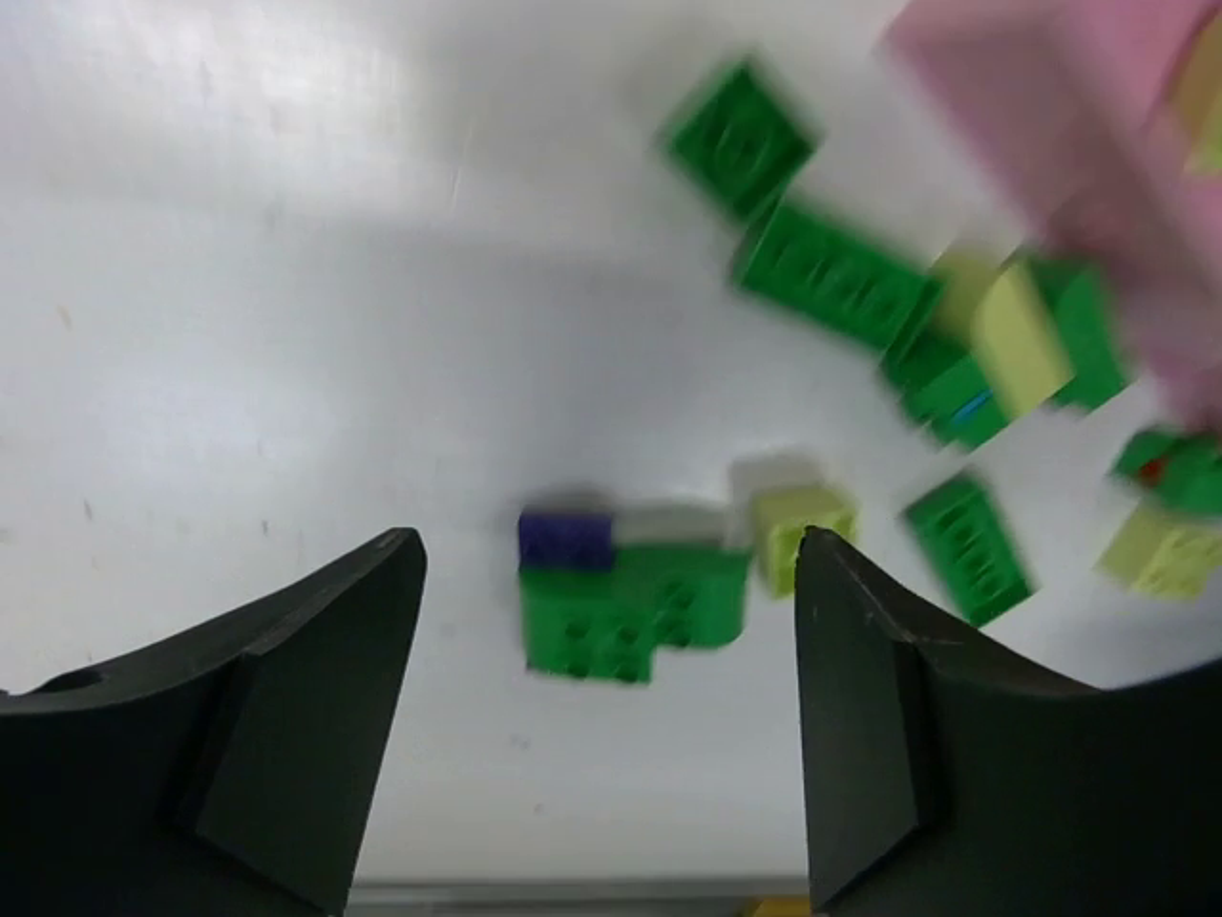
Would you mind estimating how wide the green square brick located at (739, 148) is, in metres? I'd put it at 0.032 metres.
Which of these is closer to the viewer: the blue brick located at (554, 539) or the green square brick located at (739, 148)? The green square brick is closest.
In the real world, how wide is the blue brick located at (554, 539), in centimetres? It measures about 1.8 centimetres.
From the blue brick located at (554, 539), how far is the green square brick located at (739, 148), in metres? That's roughly 0.131 metres.
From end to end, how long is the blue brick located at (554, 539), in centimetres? 3.0 centimetres or so.
